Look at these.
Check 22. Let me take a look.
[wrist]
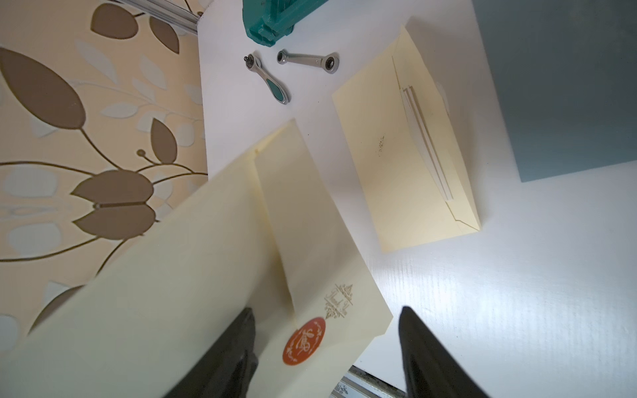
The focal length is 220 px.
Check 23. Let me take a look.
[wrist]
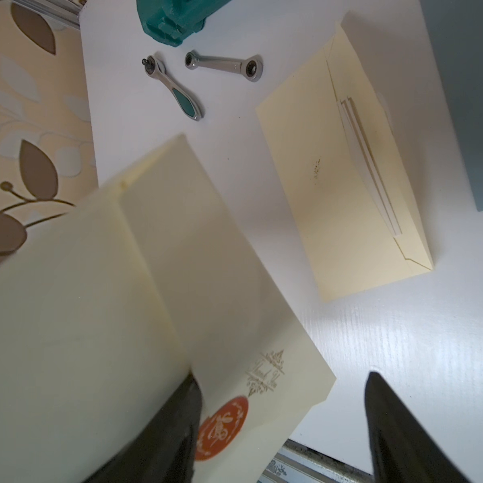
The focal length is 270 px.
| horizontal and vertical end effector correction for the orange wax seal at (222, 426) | 2 cm to the left, 2 cm down |
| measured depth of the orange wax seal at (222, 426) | 10 cm |
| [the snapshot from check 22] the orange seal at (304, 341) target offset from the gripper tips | 1 cm to the left, 3 cm down, 1 cm forward |
